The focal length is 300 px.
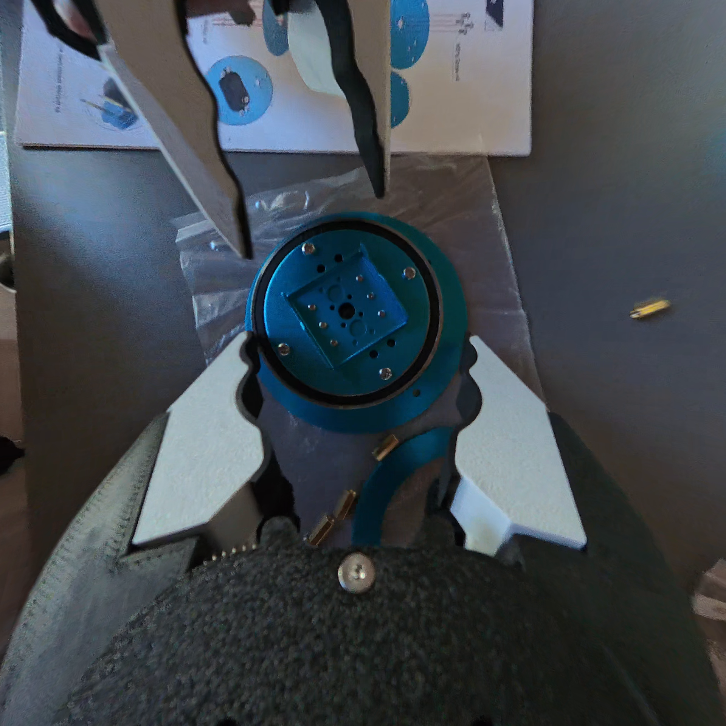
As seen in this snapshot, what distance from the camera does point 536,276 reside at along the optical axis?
0.17 meters

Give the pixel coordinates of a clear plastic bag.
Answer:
(452, 204)

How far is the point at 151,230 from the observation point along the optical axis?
0.17 meters

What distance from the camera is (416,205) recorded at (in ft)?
0.56

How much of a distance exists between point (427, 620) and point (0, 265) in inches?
16.43

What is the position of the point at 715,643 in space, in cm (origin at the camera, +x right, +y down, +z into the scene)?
(18.4, 14.7, 15.9)

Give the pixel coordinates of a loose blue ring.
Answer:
(393, 471)

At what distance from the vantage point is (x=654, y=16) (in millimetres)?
171

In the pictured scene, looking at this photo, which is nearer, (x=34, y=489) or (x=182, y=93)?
(x=182, y=93)

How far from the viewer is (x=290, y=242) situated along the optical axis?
0.15 metres

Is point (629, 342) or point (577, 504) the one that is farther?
point (629, 342)

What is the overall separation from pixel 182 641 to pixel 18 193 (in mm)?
250

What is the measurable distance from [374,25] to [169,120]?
0.267 feet

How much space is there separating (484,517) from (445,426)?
103 millimetres

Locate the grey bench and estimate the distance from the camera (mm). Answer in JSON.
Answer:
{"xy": [608, 235], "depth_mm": 169}

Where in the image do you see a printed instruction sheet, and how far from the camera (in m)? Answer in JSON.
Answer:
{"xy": [491, 98], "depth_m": 0.170}

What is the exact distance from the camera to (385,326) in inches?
5.80

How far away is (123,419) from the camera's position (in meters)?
0.17

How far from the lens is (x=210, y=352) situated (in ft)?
0.55

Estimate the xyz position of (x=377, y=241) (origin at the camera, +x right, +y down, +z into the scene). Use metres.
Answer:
(0.007, -0.060, 0.150)

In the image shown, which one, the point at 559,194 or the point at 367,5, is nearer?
the point at 367,5
